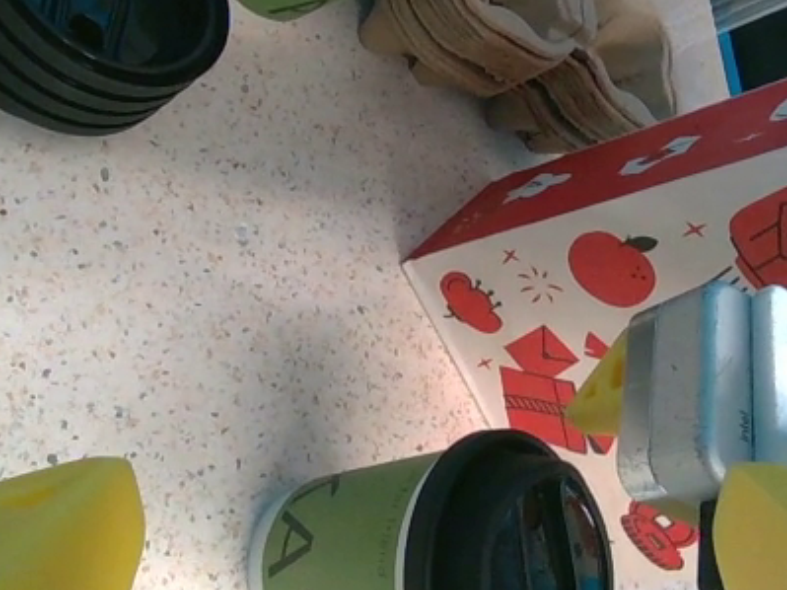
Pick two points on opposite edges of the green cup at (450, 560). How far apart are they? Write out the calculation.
Actual size ~ 13.4 cm
Opposite edges: (249, 560), (608, 560)
Size in the image = 608 - 249 = 359 px
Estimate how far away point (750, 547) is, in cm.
8.4
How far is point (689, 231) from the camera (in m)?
0.310
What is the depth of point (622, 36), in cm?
49.9
